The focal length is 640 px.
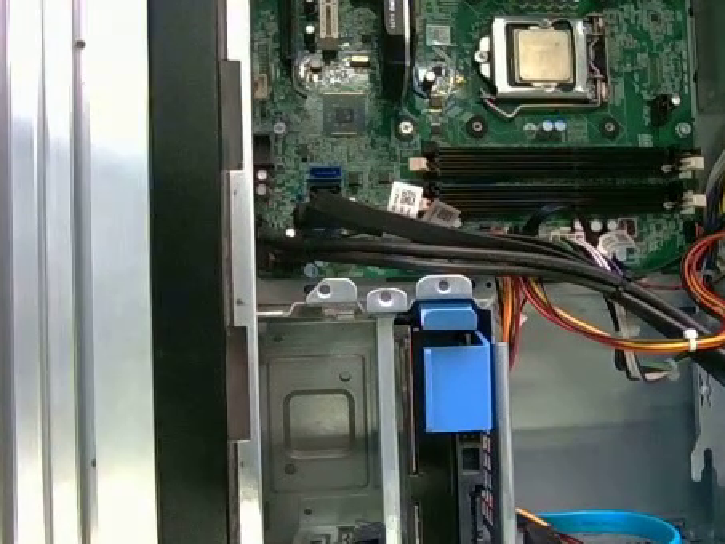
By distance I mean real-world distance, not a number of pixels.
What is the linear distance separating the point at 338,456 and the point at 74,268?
173 mm

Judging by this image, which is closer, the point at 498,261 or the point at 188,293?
the point at 188,293

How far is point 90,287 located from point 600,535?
0.914 feet

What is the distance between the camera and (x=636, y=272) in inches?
13.10

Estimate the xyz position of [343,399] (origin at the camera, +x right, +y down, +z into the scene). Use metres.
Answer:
(-0.010, 0.069, 0.341)

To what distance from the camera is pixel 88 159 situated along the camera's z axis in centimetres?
35.5

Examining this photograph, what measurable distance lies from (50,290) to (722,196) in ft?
1.202

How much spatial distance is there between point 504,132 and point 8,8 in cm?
27.6

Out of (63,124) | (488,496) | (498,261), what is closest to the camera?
(488,496)

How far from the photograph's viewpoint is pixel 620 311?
28.4 cm

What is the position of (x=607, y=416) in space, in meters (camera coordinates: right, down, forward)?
(0.139, 0.082, 0.345)

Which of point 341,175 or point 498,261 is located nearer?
point 498,261

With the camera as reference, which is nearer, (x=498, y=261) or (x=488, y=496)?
(x=488, y=496)

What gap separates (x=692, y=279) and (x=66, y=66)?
0.349 meters

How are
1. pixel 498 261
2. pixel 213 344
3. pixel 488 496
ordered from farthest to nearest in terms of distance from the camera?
pixel 498 261, pixel 488 496, pixel 213 344

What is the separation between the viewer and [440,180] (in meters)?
0.335

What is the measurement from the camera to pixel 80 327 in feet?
1.138

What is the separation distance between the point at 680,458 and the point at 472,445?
8.56 inches

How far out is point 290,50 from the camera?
33.6 centimetres

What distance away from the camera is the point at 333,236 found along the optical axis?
0.946 feet

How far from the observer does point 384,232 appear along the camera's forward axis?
270 millimetres

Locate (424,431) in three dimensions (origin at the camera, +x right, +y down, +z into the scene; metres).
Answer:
(0.019, 0.049, 0.193)

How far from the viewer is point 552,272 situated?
0.273 m
